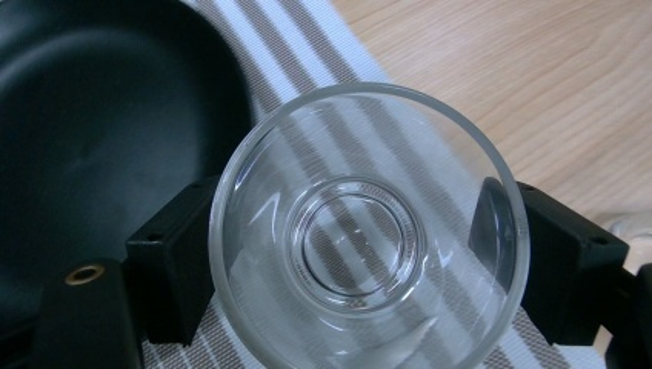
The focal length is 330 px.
nearer the camera? the point at (400, 249) or the point at (592, 57)
The point at (400, 249) is in front.

Quick one: the point at (191, 285) nearer the lens than the point at (105, 93)? Yes or no?
yes

Which is farther from the spot the photo was taken from, the point at (565, 260) or the point at (89, 199)?
The point at (89, 199) is more distant.

Depth of the point at (532, 125) from the viewer (millimeters)?
184 mm from the camera.

I'm wondering how far the point at (532, 125) is from the point at (105, 93). (Unit: millimeters)
Around 248 mm, point to point.

